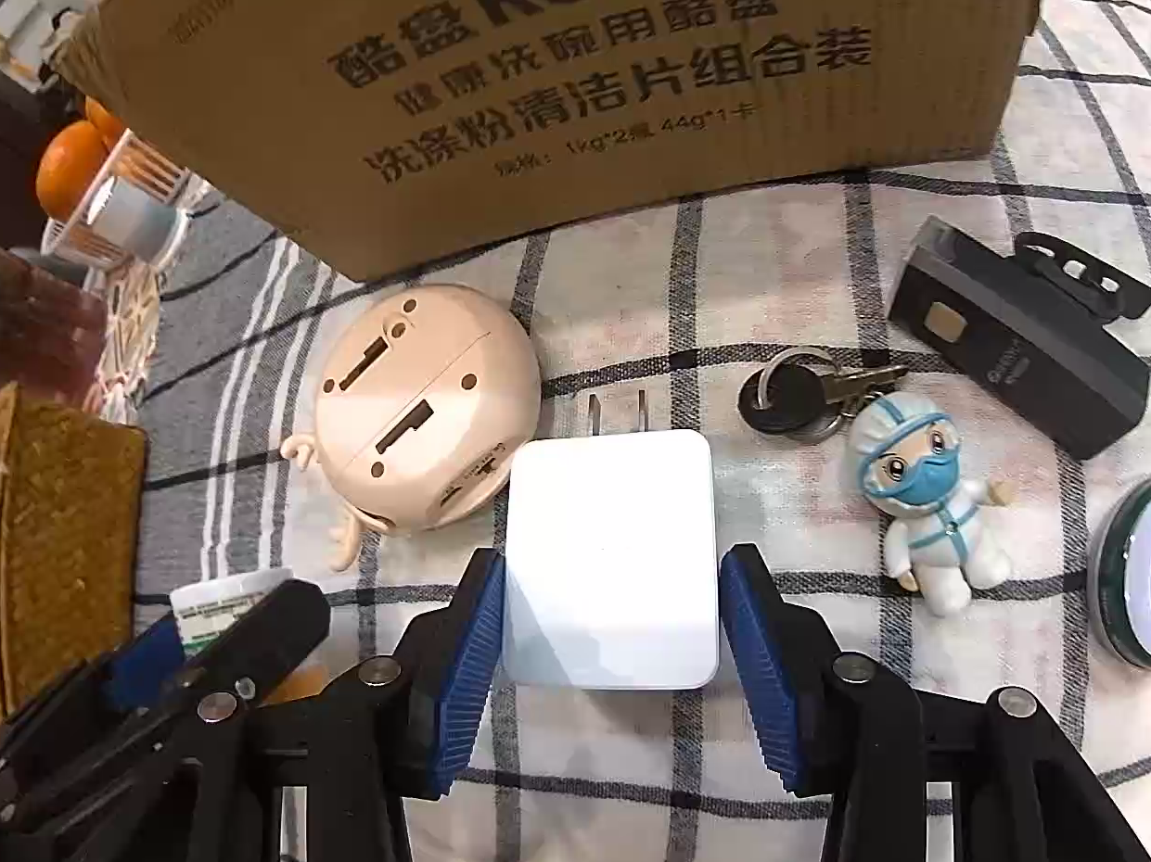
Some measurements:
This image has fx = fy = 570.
[request] Could you estimate how far the cardboard box is from the camera? Round it.
[reply] 4 inches.
[request] Work out how far the white charger is from the camera's viewpoint. Round it.
[reply] 4 inches.
[request] Does the white charger measure wider than 1.1 inches across? Reply YES or NO.
[reply] YES.
